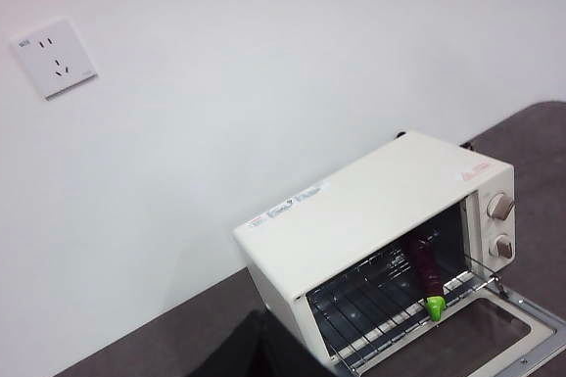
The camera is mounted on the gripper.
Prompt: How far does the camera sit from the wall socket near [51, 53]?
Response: 65.5cm

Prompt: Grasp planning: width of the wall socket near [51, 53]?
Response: 8.8cm

